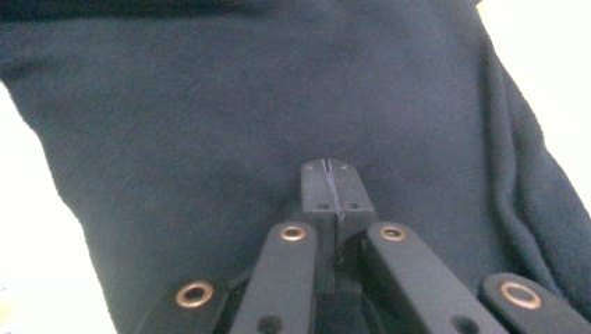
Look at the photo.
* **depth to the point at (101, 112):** 12 cm.
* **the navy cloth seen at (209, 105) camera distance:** 13 cm.
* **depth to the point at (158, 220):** 11 cm.
